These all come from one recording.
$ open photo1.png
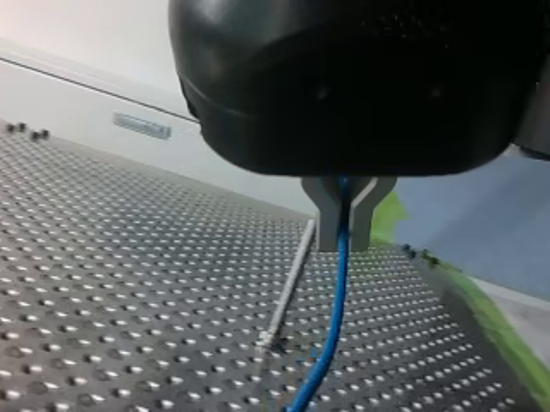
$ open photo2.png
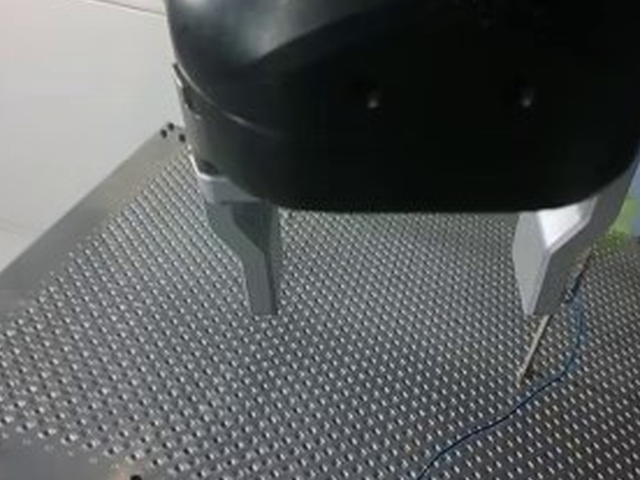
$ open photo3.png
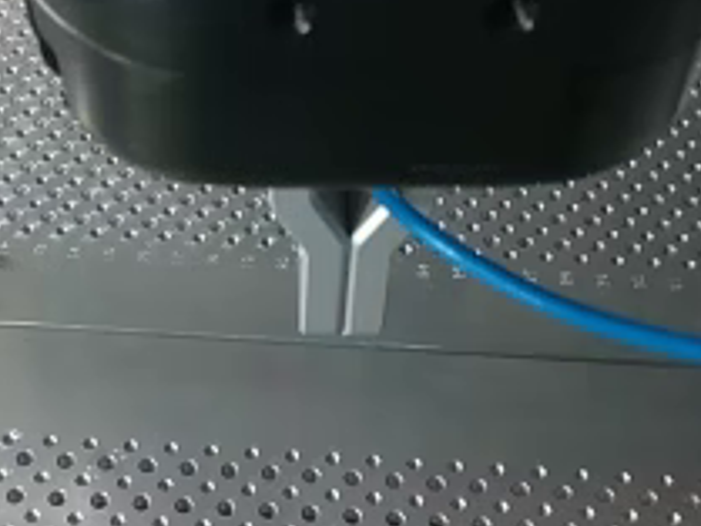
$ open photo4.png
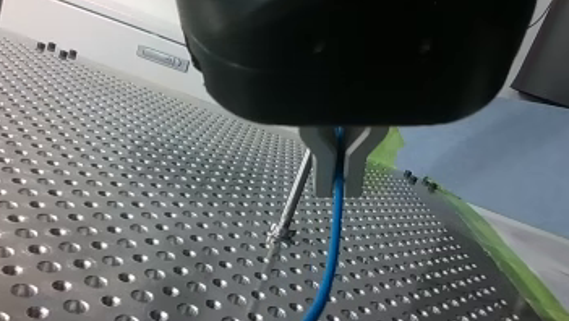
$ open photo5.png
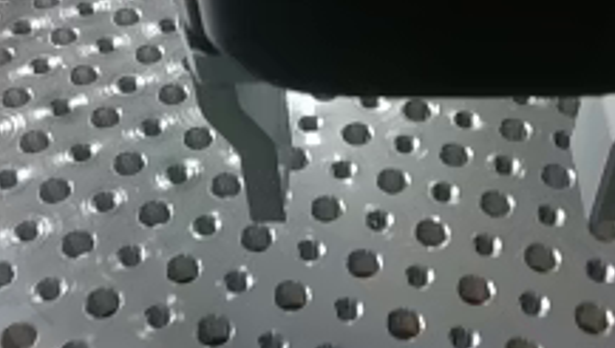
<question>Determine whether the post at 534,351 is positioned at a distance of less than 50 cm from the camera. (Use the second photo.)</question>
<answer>No</answer>
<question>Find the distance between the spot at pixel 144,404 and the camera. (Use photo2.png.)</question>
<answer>66.3 cm</answer>
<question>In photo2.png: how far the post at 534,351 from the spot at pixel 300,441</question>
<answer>28.8 cm</answer>
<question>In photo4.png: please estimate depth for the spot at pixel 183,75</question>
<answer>114.7 cm</answer>
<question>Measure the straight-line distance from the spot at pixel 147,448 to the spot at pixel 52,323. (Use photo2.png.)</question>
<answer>19.6 cm</answer>
